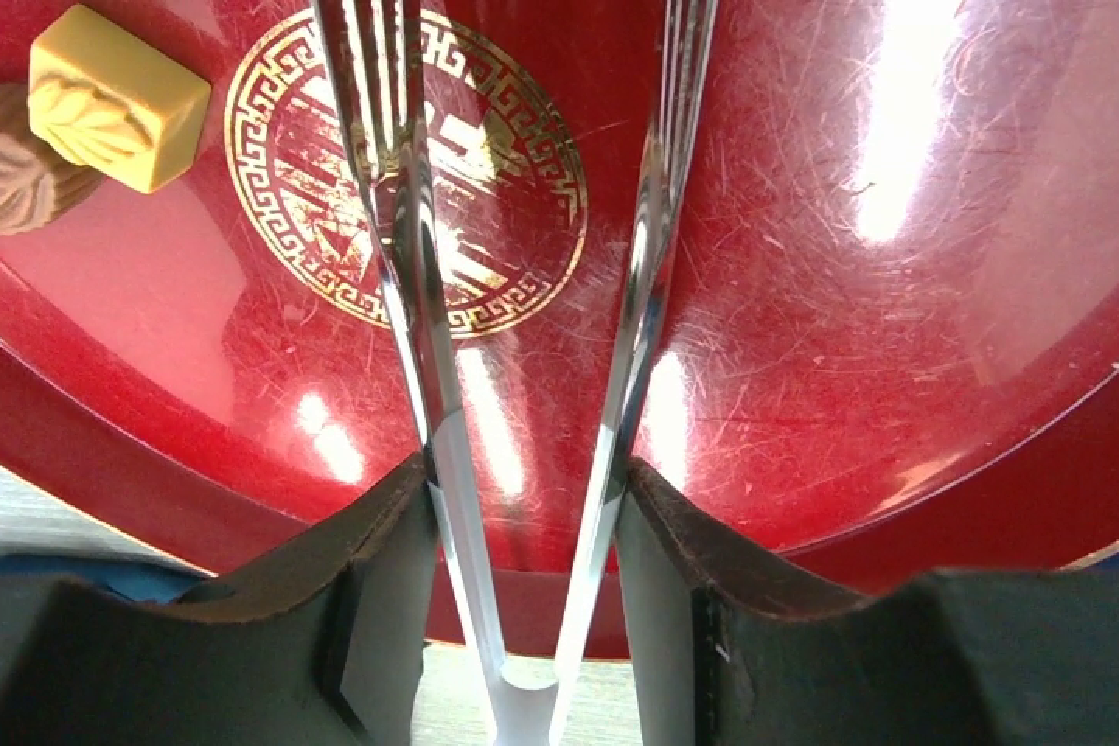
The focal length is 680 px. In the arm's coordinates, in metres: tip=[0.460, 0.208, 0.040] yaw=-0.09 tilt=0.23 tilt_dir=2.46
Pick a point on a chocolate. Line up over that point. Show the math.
Chocolate: at (3, 182)
Where the gripper would land: (540, 401)
Error right in the image ≈ -0.097 m
Error up in the image ≈ 0.059 m
Image right, in the arm's axes = (cos(yaw), sin(yaw)) = (cos(-0.09), sin(-0.09)) = (0.996, -0.090)
Image up, in the arm's axes = (-sin(yaw), cos(yaw)) = (0.090, 0.996)
Move = error right * image right + error up * image up = -0.097 * (0.996, -0.090) + 0.059 * (0.090, 0.996) = (-0.091, 0.067) m
New position = tip + move = (0.460, 0.208) + (-0.091, 0.067) = (0.369, 0.275) m
Length of the move = sqrt((-0.091)^2 + 0.067^2) = 0.113 m
Lined up to begin with (within 0.02 m)? 0.113 >= 0.02, so no
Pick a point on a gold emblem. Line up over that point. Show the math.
Gold emblem: at (505, 163)
Where the gripper would land: (540, 401)
Error right in the image ≈ -0.005 m
Error up in the image ≈ 0.063 m
Image right, in the arm's axes = (cos(yaw), sin(yaw)) = (cos(-0.09), sin(-0.09)) = (0.996, -0.090)
Image up, in the arm's axes = (-sin(yaw), cos(yaw)) = (0.090, 0.996)
Move = error right * image right + error up * image up = -0.005 * (0.996, -0.090) + 0.063 * (0.090, 0.996) = (0.001, 0.063) m
New position = tip + move = (0.460, 0.208) + (0.001, 0.063) = (0.461, 0.271) m
Length of the move = sqrt(0.001^2 + 0.063^2) = 0.063 m
Lined up to begin with (within 0.02 m)? 0.063 >= 0.02, so no
